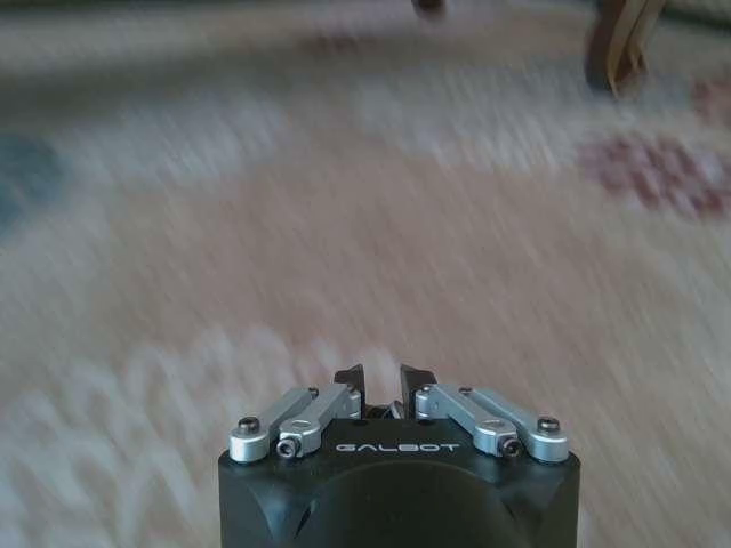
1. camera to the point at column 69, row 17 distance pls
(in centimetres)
133.6 centimetres.
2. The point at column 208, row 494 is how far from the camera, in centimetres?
26.6 centimetres.
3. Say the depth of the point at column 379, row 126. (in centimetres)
67.4 centimetres.
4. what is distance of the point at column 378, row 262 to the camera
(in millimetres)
430 millimetres.
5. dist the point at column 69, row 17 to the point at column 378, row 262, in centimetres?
148.9 centimetres.
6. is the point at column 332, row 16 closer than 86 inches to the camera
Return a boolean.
True
